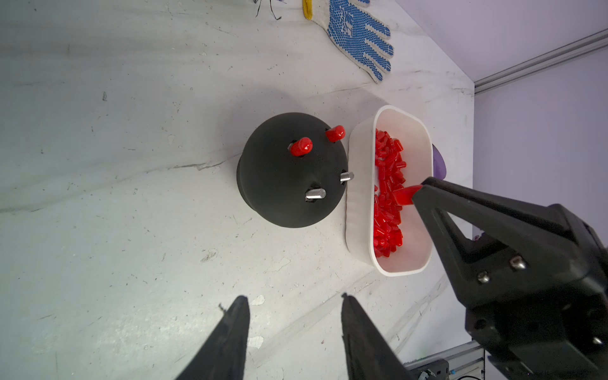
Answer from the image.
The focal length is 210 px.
How far should you strafe to line up with the white oblong plastic tray @ (x=408, y=262) in centimetres? Reply in plain English. -> The TCP must translate sideways to align with the white oblong plastic tray @ (x=408, y=262), by 19 cm right.
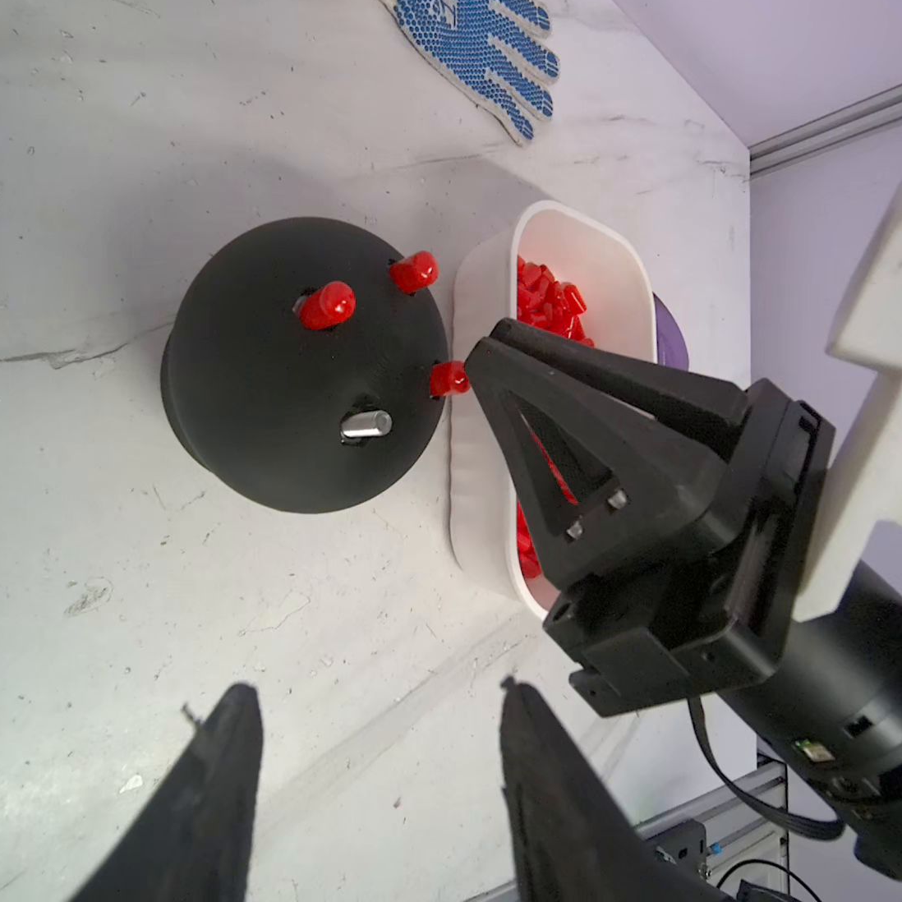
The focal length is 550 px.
How far should you strafe to line up with the white oblong plastic tray @ (x=559, y=239) in centimetres? Reply in plain English. -> The TCP must translate sideways to align with the white oblong plastic tray @ (x=559, y=239), by 12 cm right.
